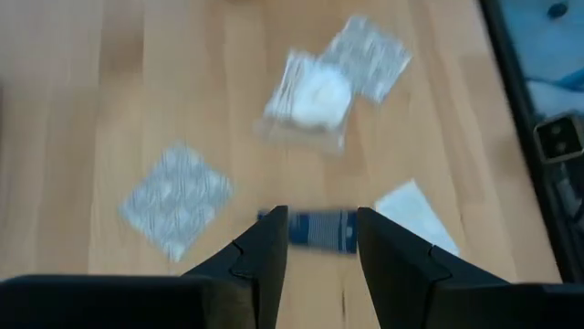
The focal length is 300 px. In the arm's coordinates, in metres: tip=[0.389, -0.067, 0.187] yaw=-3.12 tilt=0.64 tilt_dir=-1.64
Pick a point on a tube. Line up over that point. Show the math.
Tube: at (319, 228)
Spot straight below the gripper: (292, 242)
Error right in the image: about 0.025 m
Error up in the image: about 0.011 m
Image right, in the arm's axes = (cos(yaw), sin(yaw)) = (cos(-3.12), sin(-3.12)) = (-1.000, -0.022)
Image up, in the arm's axes = (-sin(yaw), cos(yaw)) = (0.022, -1.000)
Move = error right * image right + error up * image up = 0.025 * (-1.000, -0.022) + 0.011 * (0.022, -1.000) = (-0.025, -0.012) m
New position = tip + move = (0.389, -0.067) + (-0.025, -0.012) = (0.364, -0.079) m
Length of the move = sqrt((-0.025)^2 + (-0.012)^2) = 0.028 m
Already lined up (within 0.02 m)? 0.028 >= 0.02, so no
